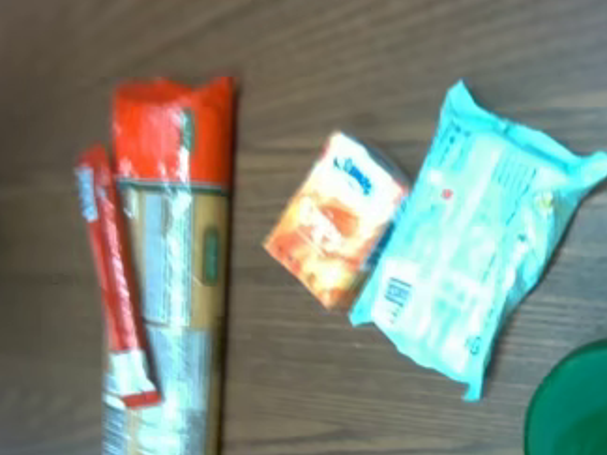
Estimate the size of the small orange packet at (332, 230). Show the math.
Real size: about 7.4 cm
Edges: (301, 281), (380, 155)
Size in the image = sqrt((380 - 301)^2 + (281 - 155)^2) = 149 px
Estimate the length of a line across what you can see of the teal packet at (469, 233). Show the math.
Real size: about 12.0 cm
Edges: (402, 351), (530, 129)
Size in the image = sqrt((530 - 402)^2 + (351 - 129)^2) = 256 px
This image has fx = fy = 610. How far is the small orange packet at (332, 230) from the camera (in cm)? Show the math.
Distance = focal length * real size / size in the image = 610 * 7.4 / 149 = 30.3 cm
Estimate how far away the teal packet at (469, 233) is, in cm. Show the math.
Distance = focal length * real size / size in the image = 610 * 12.0 / 256 = 28.6 cm
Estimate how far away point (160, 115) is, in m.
0.342
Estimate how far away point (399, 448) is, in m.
0.322
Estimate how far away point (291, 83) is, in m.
0.343
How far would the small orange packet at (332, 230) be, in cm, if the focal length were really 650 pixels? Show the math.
Distance = focal length * real size / size in the image = 650 * 7.4 / 149 = 32.3 cm
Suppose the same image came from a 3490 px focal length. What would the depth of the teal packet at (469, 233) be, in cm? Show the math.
Distance = focal length * real size / size in the image = 3490 * 12.0 / 256 = 163.6 cm
